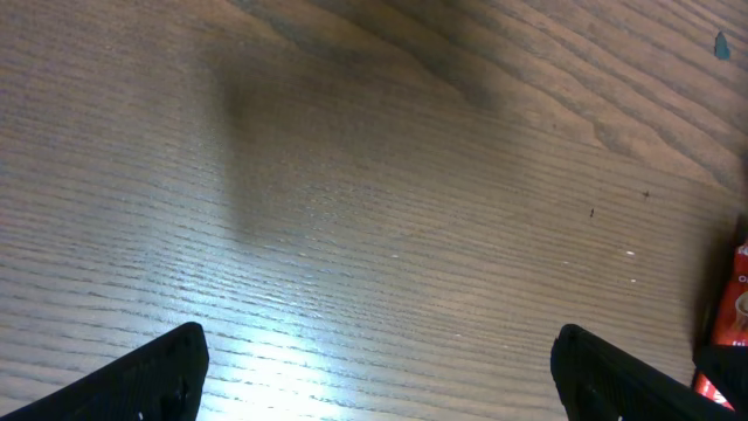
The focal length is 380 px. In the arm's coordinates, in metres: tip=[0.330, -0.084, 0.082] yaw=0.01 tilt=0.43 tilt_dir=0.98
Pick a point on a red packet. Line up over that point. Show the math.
Red packet: at (731, 313)
Where the gripper would land: (327, 259)
Gap right in the picture ≈ 0.252 m
Gap up in the picture ≈ -0.045 m
Picture right, in the arm's axes = (cos(yaw), sin(yaw)) = (cos(0.01), sin(0.01)) = (1.000, 0.010)
Picture up, in the arm's axes = (-sin(yaw), cos(yaw)) = (-0.010, 1.000)
Move = gap right × picture right + gap up × picture up = 0.252 × (1.000, 0.010) + (-0.045) × (-0.010, 1.000) = (0.252, -0.042) m
Goal = tip + move = (0.330, -0.084) + (0.252, -0.042) = (0.582, -0.126) m
Length of the move = √(0.252² + (-0.042)²) = 0.255 m
Lined up already (within 0.02 m)? 0.255 ≥ 0.02, so no
